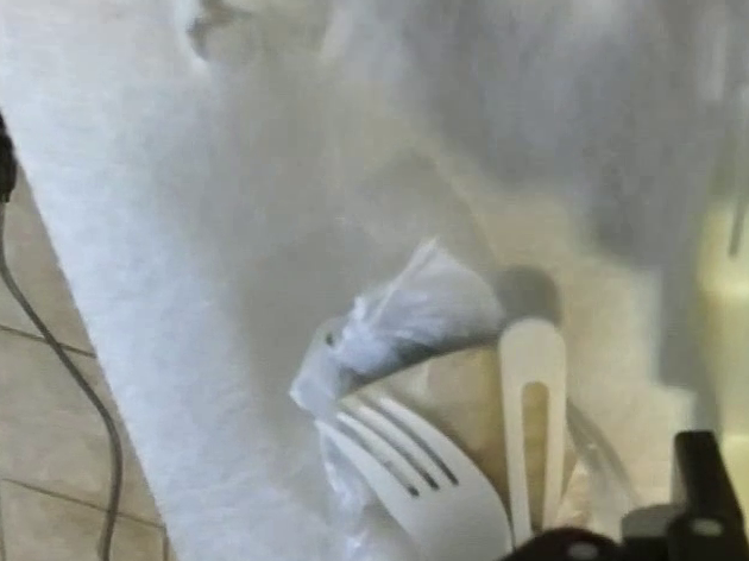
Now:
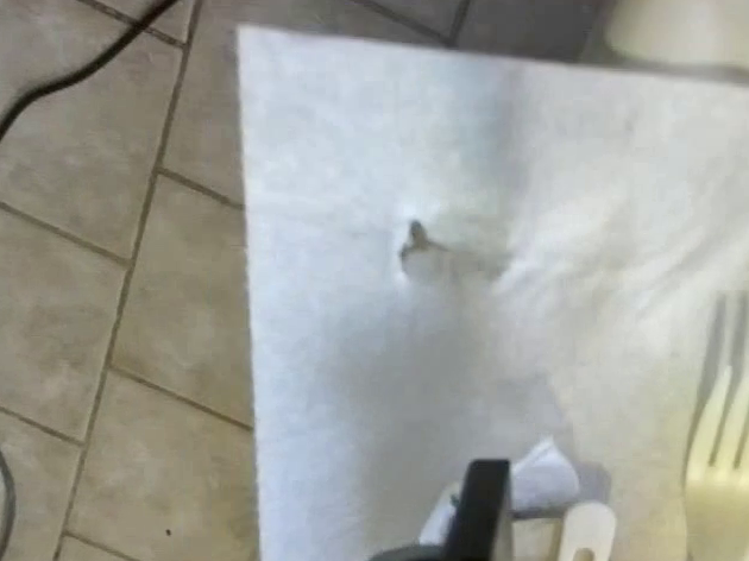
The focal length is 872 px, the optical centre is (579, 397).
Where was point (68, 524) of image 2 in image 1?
hidden
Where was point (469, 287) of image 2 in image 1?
[289, 61]
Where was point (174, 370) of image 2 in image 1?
hidden
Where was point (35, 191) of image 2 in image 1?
hidden
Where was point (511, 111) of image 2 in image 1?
out of view
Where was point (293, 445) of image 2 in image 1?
[131, 309]
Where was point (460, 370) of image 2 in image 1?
[312, 181]
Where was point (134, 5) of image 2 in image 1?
out of view
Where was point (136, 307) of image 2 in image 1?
hidden
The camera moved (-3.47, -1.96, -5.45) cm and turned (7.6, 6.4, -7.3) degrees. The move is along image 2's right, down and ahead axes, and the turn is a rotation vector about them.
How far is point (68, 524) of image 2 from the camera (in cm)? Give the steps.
Match in image 1: hidden, so can't triangulate
Depth ≈ 142.8 cm
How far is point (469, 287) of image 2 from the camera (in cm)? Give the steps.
Match in image 1: (289, 61)
Lens distortion: small
Corrected for the turn = (289, 61) rotated by (-7.6, -6.4, 7.3) degrees = (231, 138)
Shift in x = 231 − 469 = -238 px
Pixels from centre = 231 − 579 = -348 px
Depth = (focal length × move right − pixels from centre × move ahead) / shift = (872 × (-3.47) − (-348) × (-5.45)) / (-238) = (-3025.84 − 1896.6) / (-238) = -4922.44 / (-238) = 20.7 cm
